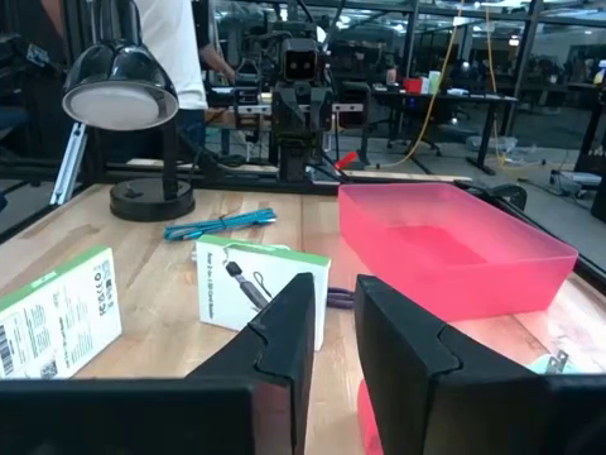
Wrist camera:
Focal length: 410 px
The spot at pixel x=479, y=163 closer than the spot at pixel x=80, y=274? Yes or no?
No

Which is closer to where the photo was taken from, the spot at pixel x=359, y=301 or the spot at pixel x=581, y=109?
spot at pixel x=359, y=301

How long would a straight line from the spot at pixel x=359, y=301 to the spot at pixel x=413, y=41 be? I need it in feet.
15.5

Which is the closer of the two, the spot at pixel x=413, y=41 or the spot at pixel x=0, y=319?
spot at pixel x=0, y=319

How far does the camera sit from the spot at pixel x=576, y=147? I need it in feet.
14.9

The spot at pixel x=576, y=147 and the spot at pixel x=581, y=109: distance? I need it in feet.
1.3

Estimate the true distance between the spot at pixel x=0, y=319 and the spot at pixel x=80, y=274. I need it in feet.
0.2

